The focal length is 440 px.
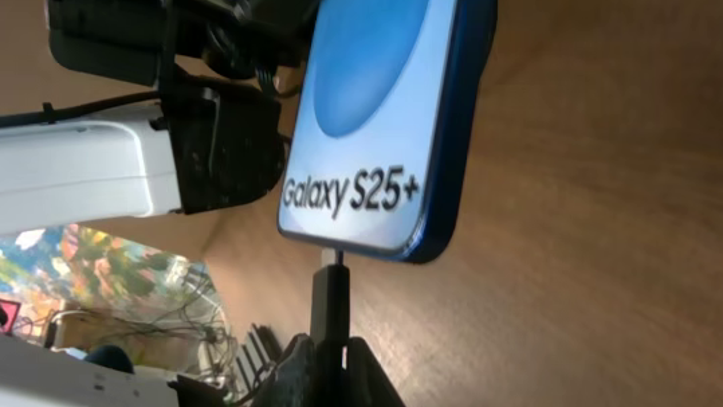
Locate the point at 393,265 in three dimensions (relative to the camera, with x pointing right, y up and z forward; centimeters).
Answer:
(3.2, -6.3, 44.9)

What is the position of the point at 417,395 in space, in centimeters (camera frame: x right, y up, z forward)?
(4.7, -16.2, 37.2)

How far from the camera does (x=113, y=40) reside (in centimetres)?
21.5

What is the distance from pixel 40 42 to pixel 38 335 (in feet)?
7.869

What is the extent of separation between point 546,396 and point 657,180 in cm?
15.9

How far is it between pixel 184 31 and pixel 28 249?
8.537 feet

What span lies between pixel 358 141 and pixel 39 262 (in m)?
2.773

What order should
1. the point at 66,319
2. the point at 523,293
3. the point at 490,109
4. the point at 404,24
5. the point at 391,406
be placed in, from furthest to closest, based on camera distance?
the point at 66,319 > the point at 490,109 > the point at 523,293 > the point at 404,24 > the point at 391,406

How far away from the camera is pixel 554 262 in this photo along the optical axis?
0.325m

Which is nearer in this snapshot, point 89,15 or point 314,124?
point 314,124

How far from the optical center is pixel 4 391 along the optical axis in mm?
250

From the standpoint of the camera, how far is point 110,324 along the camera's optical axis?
245.3cm

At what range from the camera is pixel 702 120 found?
287mm

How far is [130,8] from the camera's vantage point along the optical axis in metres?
0.206

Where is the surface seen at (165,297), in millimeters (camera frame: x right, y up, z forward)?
(-1191, -570, 2577)

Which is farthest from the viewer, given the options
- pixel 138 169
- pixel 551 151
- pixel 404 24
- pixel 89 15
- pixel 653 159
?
pixel 551 151

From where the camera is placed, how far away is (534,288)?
1.080 ft

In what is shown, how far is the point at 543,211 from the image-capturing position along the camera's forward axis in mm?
346

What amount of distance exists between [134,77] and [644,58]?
348mm

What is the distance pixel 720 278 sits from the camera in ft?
0.827

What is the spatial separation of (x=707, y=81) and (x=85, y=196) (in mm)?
389

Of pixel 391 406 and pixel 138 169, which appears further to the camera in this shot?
pixel 138 169

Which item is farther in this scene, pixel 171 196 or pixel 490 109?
pixel 490 109
